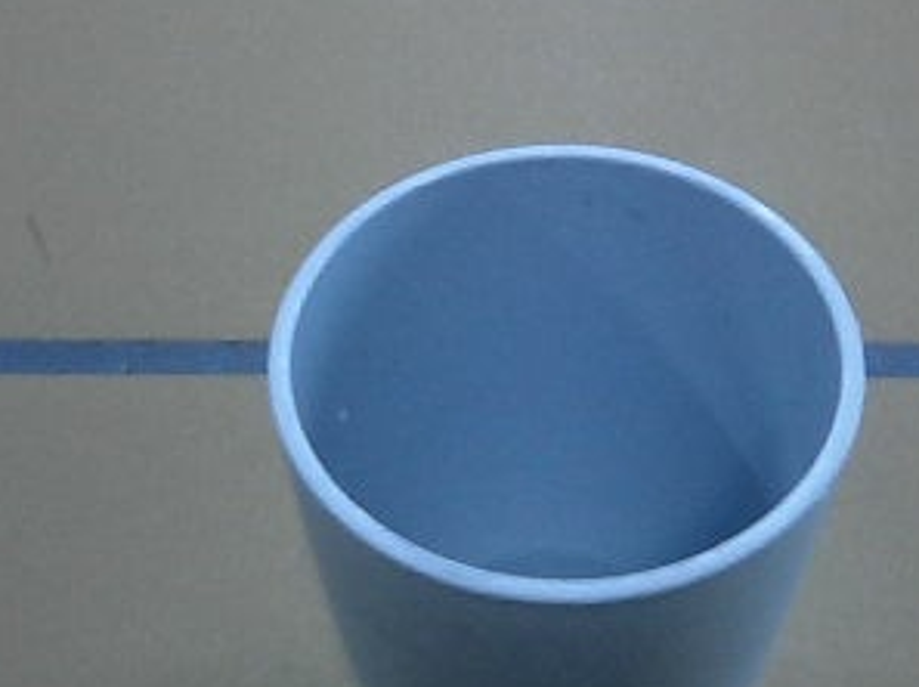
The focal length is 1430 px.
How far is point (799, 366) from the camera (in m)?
0.20
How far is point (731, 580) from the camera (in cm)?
16.8
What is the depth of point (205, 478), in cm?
30.3
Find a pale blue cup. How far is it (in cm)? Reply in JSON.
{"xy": [567, 369], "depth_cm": 24.4}
